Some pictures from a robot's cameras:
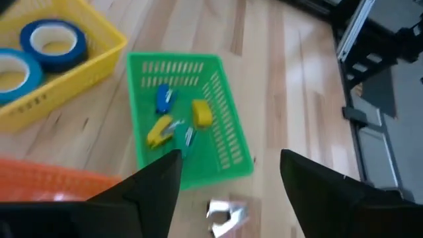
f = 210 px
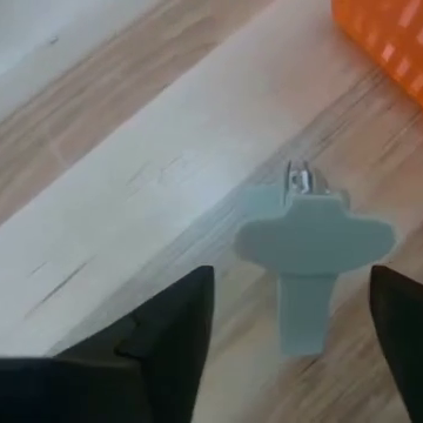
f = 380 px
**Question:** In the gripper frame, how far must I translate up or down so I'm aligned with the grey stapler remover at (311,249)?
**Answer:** 0.015 meters up

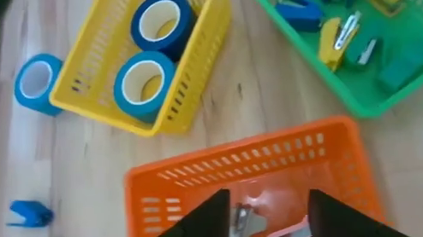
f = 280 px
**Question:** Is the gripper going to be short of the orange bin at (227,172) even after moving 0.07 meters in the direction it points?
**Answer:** Yes

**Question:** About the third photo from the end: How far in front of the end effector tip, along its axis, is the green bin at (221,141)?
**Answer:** ~0.144 meters

